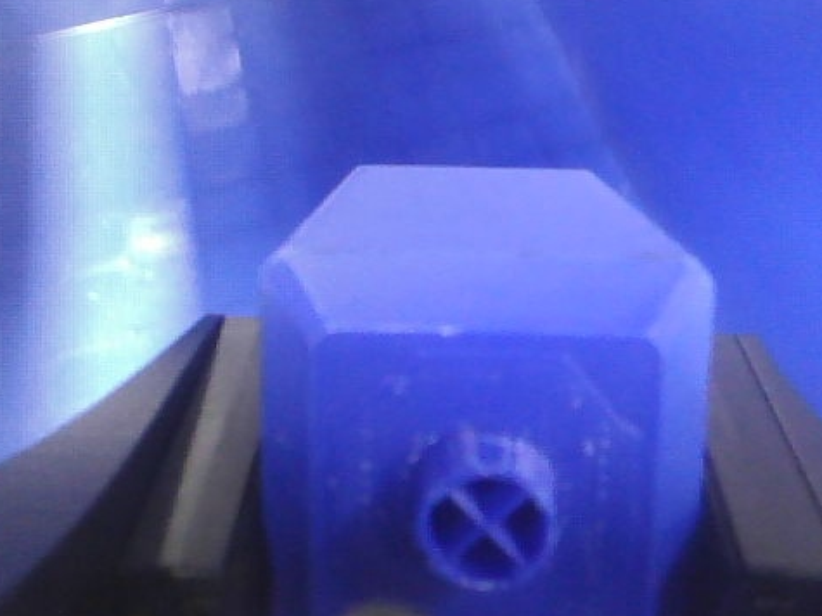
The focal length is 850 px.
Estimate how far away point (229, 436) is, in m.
0.090
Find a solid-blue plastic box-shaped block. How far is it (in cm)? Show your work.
Location: (487, 333)
Endpoints: (266, 406), (705, 411)
Size in pixels = √((705 - 266)² + (411 - 406)²) = 439 px
Physical size ≈ 4.2 cm
Depth = focal length × physical size / size in pixels = 850 × 4.2 / 439 = 8.1 cm
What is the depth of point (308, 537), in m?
0.081
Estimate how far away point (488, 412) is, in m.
0.077
